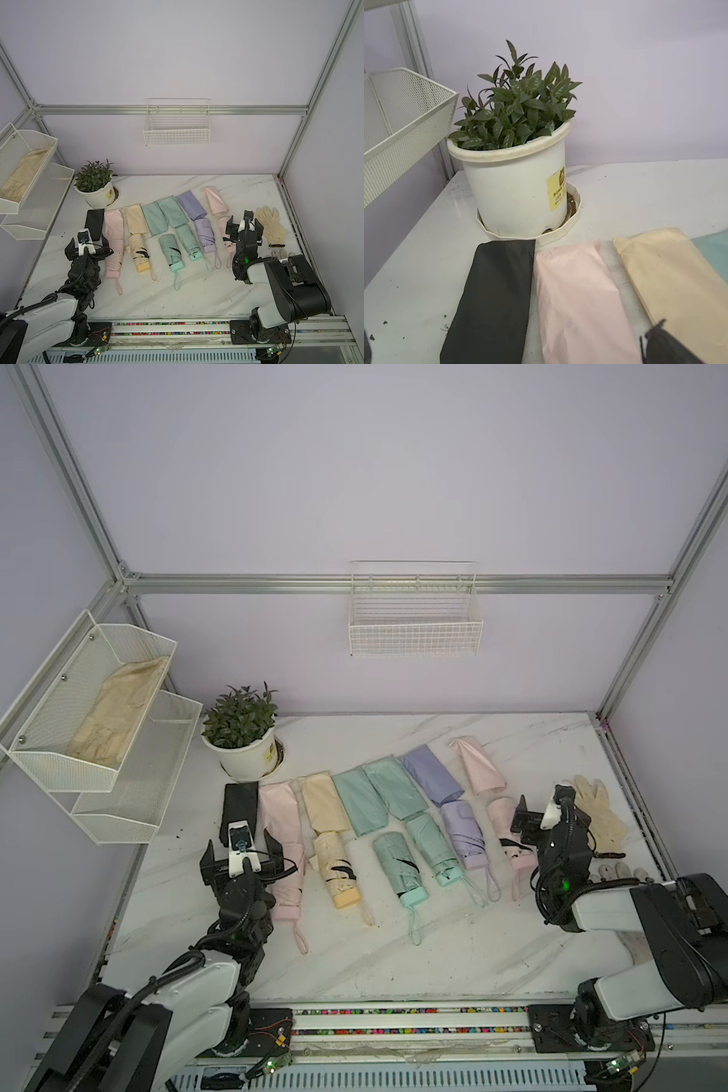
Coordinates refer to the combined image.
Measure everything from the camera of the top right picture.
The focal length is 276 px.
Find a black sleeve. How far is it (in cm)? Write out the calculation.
Location: (491, 318)
Endpoints: (457, 307), (528, 318)
Size in pixels = sqrt((528 - 457)^2 + (318 - 307)^2) = 72 px
Physical size ≈ 7.5 cm
Depth = focal length * physical size / size in pixels = 276 * 7.5 / 72 = 28.8 cm
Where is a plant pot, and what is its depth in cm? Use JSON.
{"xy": [517, 192], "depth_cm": 33.1}
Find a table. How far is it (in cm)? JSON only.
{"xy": [402, 306], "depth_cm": 33.7}
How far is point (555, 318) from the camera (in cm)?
26.1
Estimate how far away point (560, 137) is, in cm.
31.2
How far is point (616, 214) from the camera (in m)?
0.407
